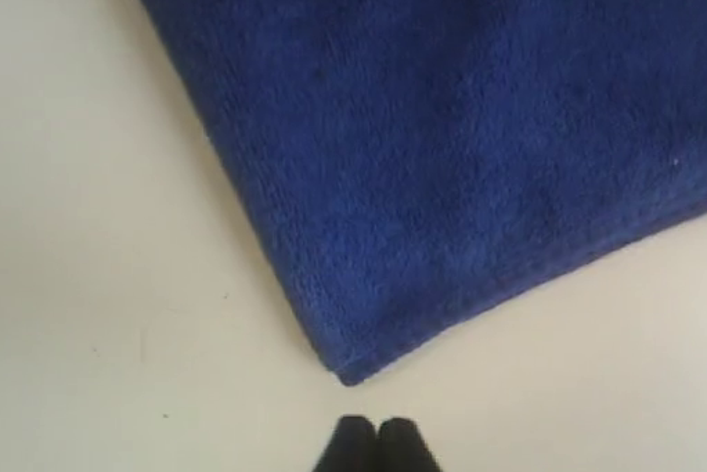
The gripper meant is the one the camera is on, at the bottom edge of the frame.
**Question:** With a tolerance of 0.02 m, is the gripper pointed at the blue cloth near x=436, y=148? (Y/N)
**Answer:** N

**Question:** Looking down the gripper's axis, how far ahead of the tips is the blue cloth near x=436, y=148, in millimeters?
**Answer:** 60

